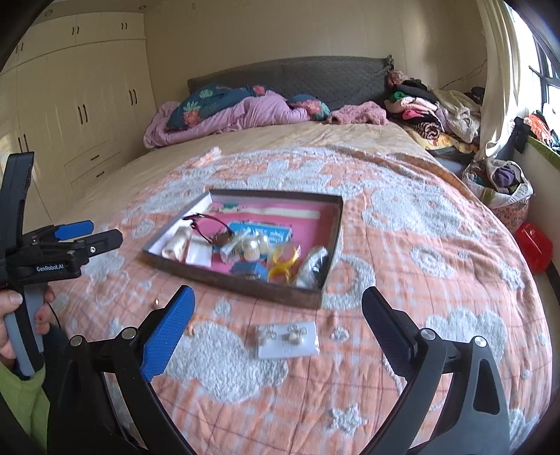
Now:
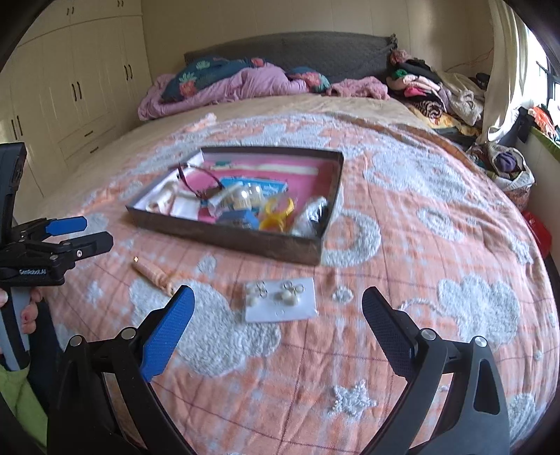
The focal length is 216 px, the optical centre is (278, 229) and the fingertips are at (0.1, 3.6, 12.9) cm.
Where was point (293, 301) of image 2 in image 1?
[298, 342]
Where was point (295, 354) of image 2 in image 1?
[300, 384]
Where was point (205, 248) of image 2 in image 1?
[220, 293]
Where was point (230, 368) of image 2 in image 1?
[246, 396]
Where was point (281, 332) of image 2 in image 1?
[289, 366]
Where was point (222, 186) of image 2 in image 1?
[231, 232]
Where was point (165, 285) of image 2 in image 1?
[187, 326]
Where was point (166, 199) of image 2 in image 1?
[181, 246]
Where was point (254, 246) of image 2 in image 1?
[264, 293]
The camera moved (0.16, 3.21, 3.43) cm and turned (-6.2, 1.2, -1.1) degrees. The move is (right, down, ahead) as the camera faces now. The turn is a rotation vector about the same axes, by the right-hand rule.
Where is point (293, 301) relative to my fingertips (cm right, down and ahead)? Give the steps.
Match in image 1: (298, 342)
Lens distortion: too large to triangulate
Depth ≈ 18.0 cm
Right of the camera ≈ 1.3 cm
Down from the camera ≈ 6.3 cm
Offset = (right, down, depth) - fingertips = (1.3, 6.3, 18.0) - (0.1, 3.6, 12.9) = (1.2, 2.7, 5.1) cm
If I closed now, would that point be between the fingertips? no
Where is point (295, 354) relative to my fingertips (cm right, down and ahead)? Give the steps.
Match in image 1: (300, 384)
Lens distortion: too large to triangulate
Depth ≈ 15.4 cm
Right of the camera ≈ 1.4 cm
Down from the camera ≈ 10.2 cm
Offset = (right, down, depth) - fingertips = (1.4, 10.2, 15.4) - (0.1, 3.6, 12.9) = (1.3, 6.6, 2.5) cm
If I closed now, would that point be between the fingertips? no
